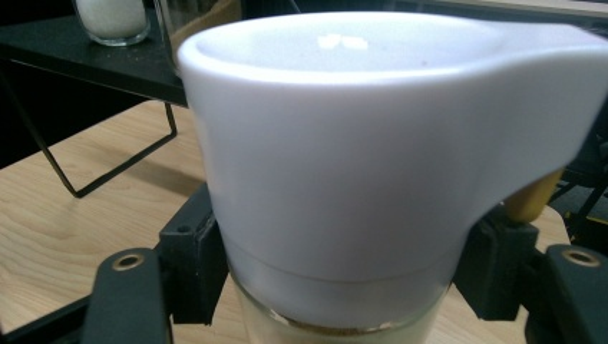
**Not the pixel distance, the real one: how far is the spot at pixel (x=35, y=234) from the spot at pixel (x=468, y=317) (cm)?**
About 46.6 centimeters.

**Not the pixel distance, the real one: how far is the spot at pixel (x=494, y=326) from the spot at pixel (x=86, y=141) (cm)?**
About 59.2 centimeters.

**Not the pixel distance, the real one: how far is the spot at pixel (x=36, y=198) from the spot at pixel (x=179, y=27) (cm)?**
About 35.8 centimeters.

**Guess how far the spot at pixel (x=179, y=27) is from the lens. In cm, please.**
About 18.5 centimeters.

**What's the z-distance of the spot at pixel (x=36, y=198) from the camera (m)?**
About 0.393 meters.

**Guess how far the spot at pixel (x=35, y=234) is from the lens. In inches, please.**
About 13.8 inches.

